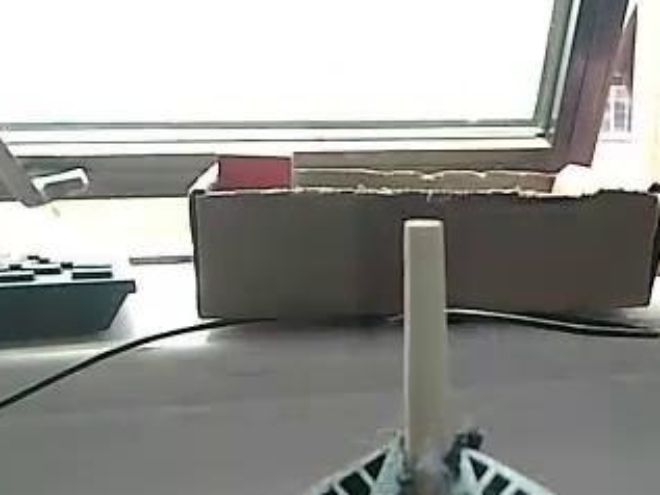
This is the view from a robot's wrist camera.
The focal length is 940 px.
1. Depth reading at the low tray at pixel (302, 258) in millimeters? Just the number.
363
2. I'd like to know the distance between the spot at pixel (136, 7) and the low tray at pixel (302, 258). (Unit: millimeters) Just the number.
408
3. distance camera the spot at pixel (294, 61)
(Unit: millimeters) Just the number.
743
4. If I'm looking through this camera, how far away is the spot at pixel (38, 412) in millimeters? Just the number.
349
